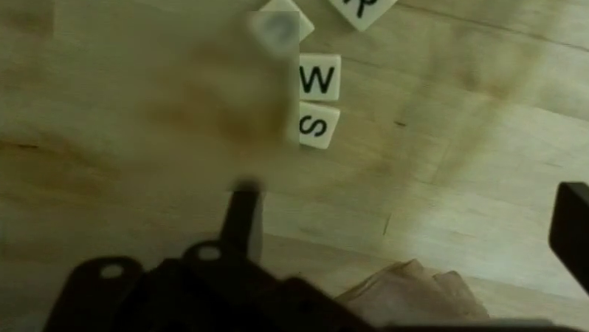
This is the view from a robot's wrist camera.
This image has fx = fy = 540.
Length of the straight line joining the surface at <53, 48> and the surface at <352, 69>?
About 0.116m apart.

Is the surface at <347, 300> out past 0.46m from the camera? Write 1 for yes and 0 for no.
0

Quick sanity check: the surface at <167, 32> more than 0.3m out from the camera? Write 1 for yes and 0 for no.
0

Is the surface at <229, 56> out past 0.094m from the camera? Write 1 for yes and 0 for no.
1

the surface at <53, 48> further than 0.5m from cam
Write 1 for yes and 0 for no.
0

